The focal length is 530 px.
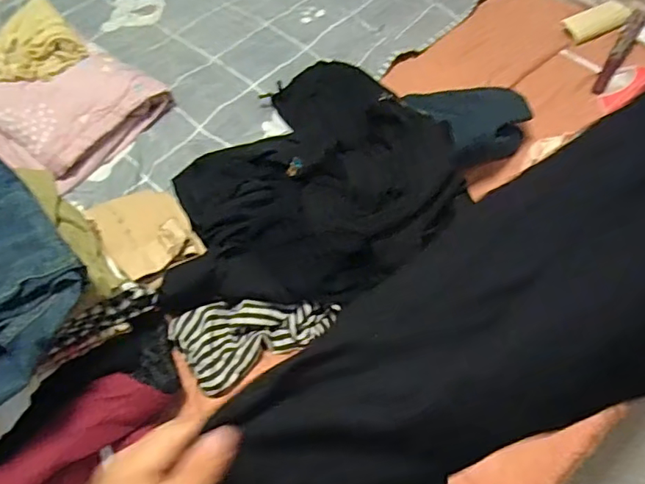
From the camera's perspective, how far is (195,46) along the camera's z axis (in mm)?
1302

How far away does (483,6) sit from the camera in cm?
131.8

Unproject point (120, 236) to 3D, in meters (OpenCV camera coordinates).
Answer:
(-0.339, -0.009, 0.884)

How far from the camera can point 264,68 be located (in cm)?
124.2

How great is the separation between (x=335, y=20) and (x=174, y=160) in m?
0.57

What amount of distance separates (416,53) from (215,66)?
0.48 meters

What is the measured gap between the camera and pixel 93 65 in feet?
3.69

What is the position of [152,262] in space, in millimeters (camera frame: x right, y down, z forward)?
(-278, 33, 863)

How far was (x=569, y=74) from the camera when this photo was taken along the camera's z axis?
121.1 centimetres

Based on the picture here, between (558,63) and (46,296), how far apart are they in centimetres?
116.4

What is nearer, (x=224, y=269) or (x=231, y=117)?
(x=224, y=269)

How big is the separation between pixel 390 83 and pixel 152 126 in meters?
0.54

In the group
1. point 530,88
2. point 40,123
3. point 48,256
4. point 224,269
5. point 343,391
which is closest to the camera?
point 343,391

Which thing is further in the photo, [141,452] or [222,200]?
[222,200]

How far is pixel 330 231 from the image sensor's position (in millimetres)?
887

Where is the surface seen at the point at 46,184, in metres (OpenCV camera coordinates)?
(-0.421, -0.088, 0.805)

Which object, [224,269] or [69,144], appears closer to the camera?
[224,269]

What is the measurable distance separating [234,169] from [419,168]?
352mm

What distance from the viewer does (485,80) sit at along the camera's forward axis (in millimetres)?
1207

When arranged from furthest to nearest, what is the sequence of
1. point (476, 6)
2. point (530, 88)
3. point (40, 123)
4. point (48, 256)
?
point (476, 6) → point (530, 88) → point (40, 123) → point (48, 256)

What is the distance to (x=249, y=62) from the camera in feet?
4.13

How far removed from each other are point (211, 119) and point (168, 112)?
0.10 m

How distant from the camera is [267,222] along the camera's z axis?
91.9 centimetres
